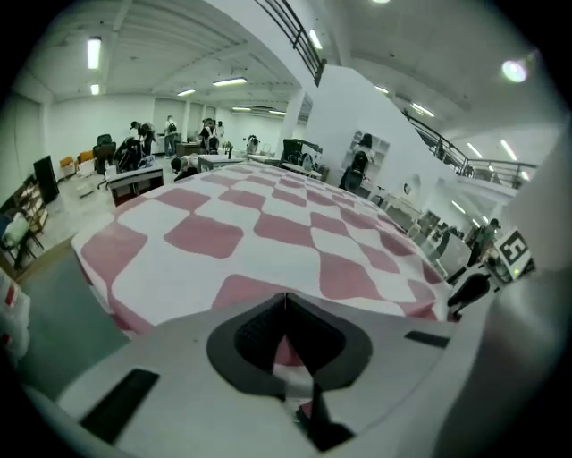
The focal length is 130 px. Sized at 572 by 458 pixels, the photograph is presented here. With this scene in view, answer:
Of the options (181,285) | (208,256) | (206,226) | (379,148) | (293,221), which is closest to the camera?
(181,285)

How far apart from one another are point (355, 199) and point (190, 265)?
0.614 m

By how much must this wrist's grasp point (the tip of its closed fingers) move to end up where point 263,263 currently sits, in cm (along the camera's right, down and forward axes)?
(-2.9, -1.8, 2.2)

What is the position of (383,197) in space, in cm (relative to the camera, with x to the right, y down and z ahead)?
(249.3, -78.8, 289.9)

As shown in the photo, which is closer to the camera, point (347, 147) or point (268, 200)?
point (268, 200)

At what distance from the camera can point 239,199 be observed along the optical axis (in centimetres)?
23.8

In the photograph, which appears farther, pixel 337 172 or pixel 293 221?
pixel 337 172

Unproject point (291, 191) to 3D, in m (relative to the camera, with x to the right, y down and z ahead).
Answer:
(0.020, -0.100, 0.359)

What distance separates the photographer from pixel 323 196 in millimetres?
414

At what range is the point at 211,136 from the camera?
2719mm

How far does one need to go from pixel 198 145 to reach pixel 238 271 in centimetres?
420.9

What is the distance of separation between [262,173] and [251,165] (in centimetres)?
12.6

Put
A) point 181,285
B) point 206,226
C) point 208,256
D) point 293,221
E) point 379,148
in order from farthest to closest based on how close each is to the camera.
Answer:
point 379,148, point 293,221, point 206,226, point 208,256, point 181,285

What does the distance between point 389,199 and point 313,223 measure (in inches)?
147.03

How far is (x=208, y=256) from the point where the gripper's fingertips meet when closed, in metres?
0.085

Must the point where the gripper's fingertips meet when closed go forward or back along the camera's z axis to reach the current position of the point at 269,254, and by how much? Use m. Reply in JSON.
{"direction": "forward", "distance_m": 0.035}

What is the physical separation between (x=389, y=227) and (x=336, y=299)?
374mm

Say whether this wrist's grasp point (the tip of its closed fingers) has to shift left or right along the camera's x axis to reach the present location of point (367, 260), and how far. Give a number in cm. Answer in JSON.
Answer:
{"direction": "right", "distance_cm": 12.0}

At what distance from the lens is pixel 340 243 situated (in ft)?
0.672

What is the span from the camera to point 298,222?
225mm

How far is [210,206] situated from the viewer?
192 millimetres

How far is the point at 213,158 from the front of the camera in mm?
1800

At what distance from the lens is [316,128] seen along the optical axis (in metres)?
3.098

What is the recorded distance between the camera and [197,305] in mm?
80

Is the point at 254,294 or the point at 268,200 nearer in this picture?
the point at 254,294

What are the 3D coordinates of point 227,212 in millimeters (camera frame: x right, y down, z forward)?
(-84, -24, 190)

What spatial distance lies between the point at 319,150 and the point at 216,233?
332.1cm
